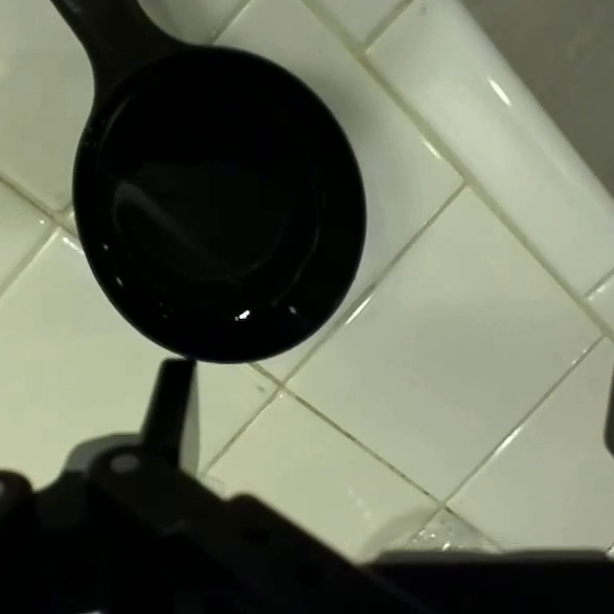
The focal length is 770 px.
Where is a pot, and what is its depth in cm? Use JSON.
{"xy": [218, 205], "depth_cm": 25.8}
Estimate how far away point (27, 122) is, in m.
0.254
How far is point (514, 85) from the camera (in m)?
0.297
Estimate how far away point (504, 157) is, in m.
0.306
